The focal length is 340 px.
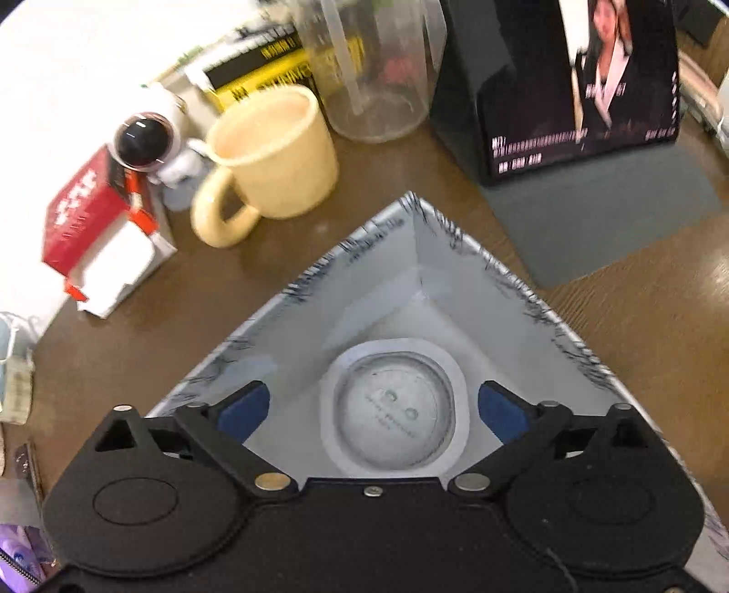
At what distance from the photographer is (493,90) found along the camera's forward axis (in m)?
0.193

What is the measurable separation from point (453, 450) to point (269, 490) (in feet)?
0.423

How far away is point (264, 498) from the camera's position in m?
0.055

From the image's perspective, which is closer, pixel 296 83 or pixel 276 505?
pixel 276 505

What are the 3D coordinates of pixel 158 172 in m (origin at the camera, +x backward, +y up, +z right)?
(-0.265, 0.124, -0.210)

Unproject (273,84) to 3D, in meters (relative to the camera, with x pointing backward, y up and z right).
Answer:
(-0.257, 0.199, -0.094)

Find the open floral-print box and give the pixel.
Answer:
[319, 310]

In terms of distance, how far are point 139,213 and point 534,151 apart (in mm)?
327

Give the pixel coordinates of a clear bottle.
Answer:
(378, 69)

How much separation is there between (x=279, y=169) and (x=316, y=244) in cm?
6.3

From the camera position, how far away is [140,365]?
0.781 ft

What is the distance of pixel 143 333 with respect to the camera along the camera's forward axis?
9.82 inches

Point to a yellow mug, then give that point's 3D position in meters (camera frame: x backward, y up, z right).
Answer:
(269,155), at (-0.209, 0.099, -0.072)

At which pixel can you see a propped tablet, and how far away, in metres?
(570, 78), 0.185 metres

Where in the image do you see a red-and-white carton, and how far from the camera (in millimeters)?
(100, 237), 224 millimeters

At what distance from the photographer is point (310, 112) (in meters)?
0.206

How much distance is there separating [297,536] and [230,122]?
28.5 cm

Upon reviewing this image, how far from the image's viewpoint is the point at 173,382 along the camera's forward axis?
0.226 metres

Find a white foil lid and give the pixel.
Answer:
(394, 411)

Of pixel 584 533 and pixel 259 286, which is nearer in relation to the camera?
pixel 584 533

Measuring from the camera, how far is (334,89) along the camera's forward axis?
24.6 centimetres

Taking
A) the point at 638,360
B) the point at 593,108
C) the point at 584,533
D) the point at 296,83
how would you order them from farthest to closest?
the point at 296,83 → the point at 593,108 → the point at 638,360 → the point at 584,533

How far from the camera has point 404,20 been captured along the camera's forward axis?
18.6 cm
